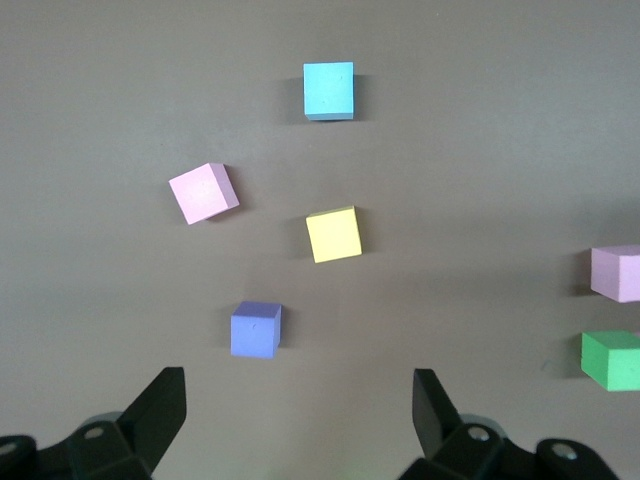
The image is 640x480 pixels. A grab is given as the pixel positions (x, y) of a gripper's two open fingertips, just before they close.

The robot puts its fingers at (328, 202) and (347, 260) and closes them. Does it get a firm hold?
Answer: Yes

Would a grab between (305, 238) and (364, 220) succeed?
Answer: Yes

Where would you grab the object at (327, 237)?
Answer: [[305, 238], [365, 226]]

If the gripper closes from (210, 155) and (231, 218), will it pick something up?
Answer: Yes

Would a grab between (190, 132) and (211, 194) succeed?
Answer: No

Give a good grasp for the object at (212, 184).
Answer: [[199, 162], [223, 220]]

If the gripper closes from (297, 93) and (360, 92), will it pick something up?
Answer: Yes

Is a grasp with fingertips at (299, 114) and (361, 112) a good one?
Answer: Yes

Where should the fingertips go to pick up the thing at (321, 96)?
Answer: [[299, 95], [360, 93]]

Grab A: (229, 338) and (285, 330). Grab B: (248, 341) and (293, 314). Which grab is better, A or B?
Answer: A

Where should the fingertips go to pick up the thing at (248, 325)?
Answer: [[236, 305], [279, 349]]

